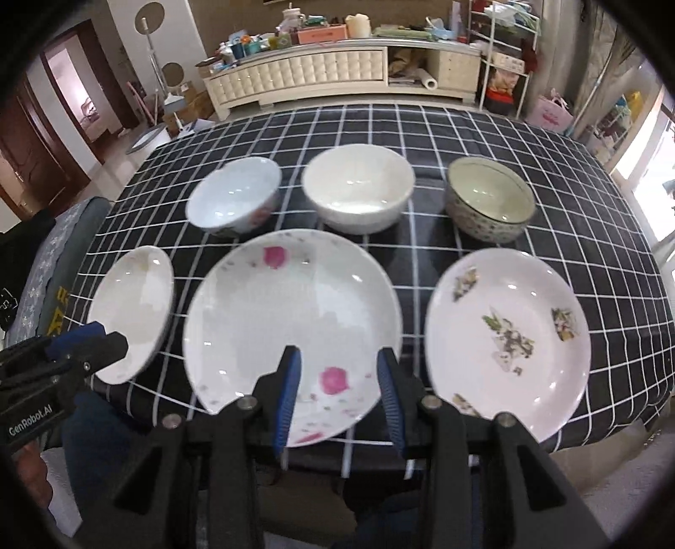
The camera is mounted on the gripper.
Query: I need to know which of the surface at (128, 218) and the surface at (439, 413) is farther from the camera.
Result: The surface at (128, 218)
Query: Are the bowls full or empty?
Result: They look empty.
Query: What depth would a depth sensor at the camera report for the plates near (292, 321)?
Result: 21.8 cm
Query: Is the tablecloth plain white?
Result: No, it's black with white lines.
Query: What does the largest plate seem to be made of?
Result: It seems to be made of glazed ceramic.
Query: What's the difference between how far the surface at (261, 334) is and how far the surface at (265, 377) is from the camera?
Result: 12.4 cm
